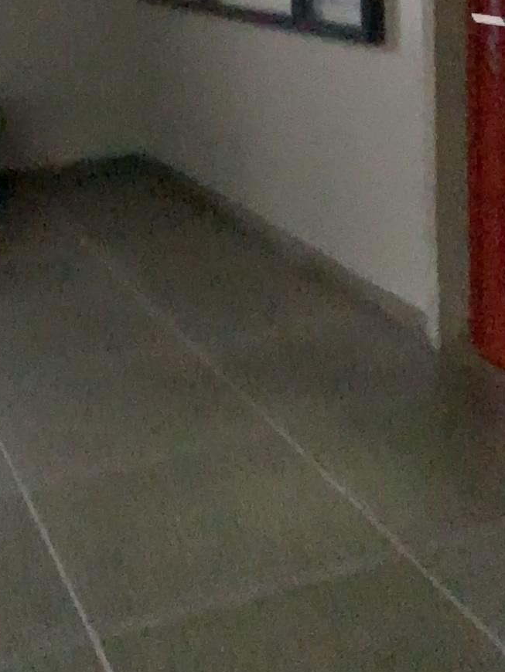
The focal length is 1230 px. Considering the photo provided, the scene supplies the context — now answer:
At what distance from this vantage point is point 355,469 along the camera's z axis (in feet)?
10.1

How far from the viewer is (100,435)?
3353 mm

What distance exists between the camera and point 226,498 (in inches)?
117

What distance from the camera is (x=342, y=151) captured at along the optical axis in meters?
4.15

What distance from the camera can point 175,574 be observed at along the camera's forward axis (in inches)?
105

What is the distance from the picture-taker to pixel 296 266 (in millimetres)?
4632

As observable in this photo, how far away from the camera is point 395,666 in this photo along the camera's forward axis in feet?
7.66

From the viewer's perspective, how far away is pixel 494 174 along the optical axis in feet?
11.2

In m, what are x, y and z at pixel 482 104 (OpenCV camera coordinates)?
(0.63, -0.64, 3.39)

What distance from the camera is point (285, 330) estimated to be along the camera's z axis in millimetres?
4046

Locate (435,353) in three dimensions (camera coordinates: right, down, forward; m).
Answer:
(0.55, 0.05, 3.74)
